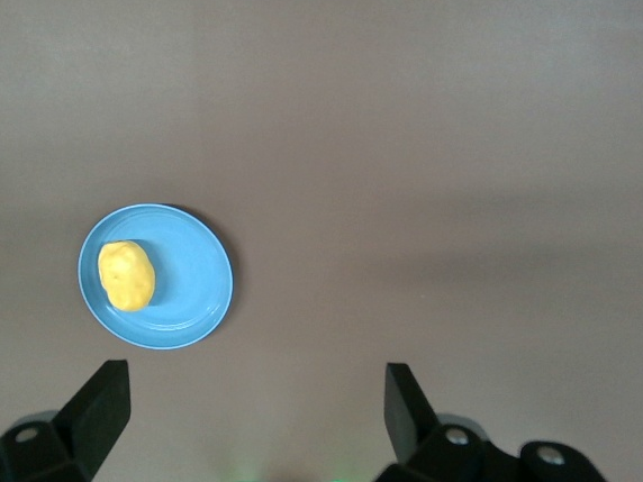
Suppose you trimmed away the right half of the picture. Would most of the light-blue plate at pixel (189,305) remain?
yes
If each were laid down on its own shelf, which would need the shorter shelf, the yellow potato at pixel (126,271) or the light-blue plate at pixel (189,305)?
the yellow potato
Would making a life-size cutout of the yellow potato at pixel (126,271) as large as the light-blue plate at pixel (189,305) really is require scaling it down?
no
